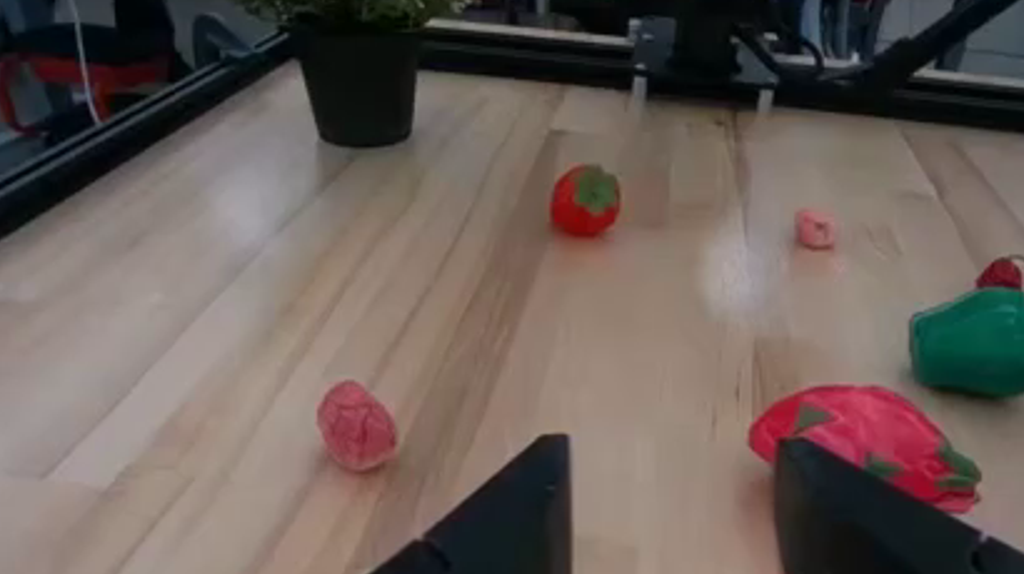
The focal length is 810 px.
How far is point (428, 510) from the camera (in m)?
0.278
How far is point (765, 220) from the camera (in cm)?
50.0
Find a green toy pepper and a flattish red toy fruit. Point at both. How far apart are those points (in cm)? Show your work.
Green toy pepper: pixel (982, 343), depth ≈ 34.2 cm
Flattish red toy fruit: pixel (872, 432), depth ≈ 27.1 cm
Gap in the image plane ≈ 7.7 cm
Depth gap = 34.2 - 27.1 = 7.1 cm
Total distance = √(gap in the image plane² + depth gap²) = √(7.7² + 7.1²) = 10.5 cm
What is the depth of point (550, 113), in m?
0.644
